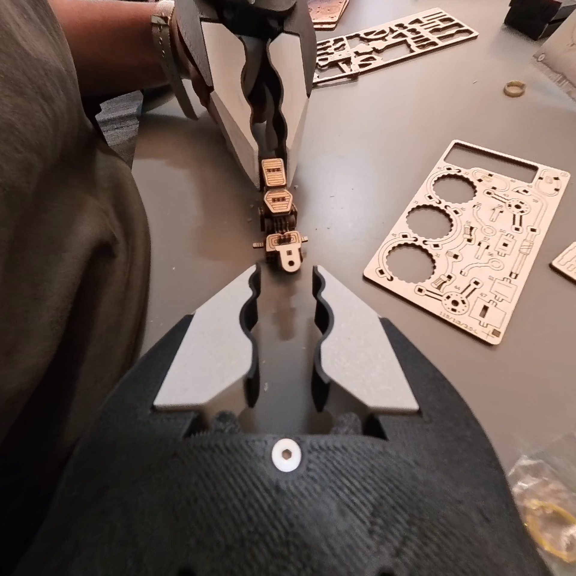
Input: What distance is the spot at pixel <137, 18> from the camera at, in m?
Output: Approx. 0.239 m
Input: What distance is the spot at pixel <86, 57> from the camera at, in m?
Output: Approx. 0.256 m
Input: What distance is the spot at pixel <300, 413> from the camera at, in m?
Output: Approx. 0.145 m
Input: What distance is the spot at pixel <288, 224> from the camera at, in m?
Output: Approx. 0.168 m
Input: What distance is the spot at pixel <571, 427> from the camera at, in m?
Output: Approx. 0.127 m
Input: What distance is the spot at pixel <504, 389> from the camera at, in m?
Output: Approx. 0.138 m
